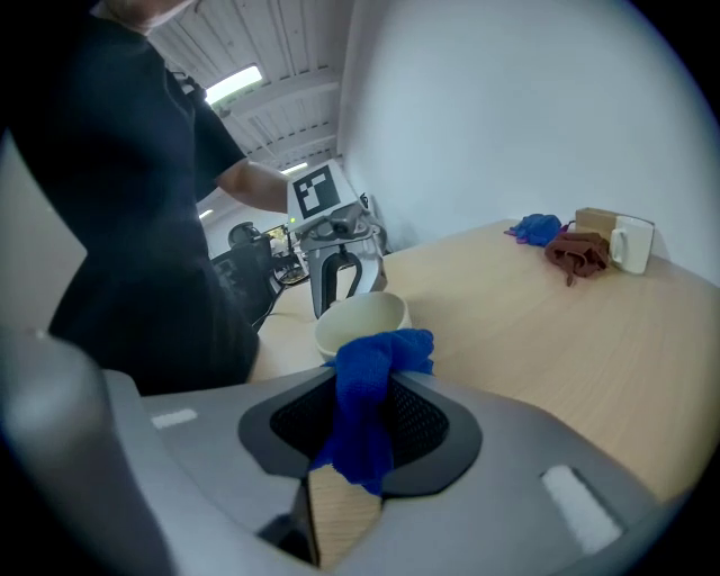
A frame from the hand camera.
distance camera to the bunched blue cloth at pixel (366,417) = 3.5 inches
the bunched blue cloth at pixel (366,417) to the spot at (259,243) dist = 62.1 inches
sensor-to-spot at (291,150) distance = 134.1 inches
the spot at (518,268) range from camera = 11.2 inches
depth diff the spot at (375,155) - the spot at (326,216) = 67.6 inches
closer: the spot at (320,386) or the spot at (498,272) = the spot at (320,386)
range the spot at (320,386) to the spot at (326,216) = 6.9 inches
